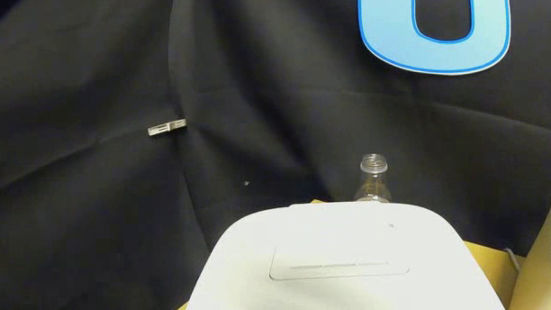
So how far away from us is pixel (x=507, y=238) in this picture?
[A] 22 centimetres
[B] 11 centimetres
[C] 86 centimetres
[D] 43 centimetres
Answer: [D] 43 centimetres
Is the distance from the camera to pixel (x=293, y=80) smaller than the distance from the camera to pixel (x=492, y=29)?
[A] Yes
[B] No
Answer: [B] No
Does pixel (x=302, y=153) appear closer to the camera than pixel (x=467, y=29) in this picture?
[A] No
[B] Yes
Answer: [A] No
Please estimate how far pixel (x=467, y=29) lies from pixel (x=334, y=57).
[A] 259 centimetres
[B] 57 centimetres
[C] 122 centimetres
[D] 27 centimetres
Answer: [D] 27 centimetres
